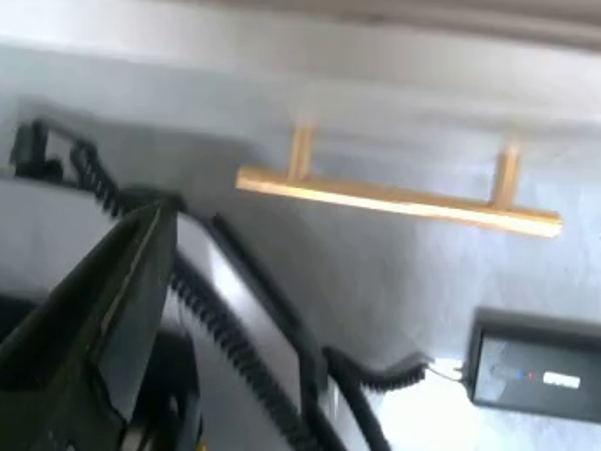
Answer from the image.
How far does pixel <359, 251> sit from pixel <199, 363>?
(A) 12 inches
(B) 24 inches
(A) 12 inches

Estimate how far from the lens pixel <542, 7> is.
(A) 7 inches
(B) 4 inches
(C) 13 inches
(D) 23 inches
(C) 13 inches

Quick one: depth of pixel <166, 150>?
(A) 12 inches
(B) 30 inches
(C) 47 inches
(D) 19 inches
(B) 30 inches

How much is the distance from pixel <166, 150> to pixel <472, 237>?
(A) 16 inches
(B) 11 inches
(A) 16 inches

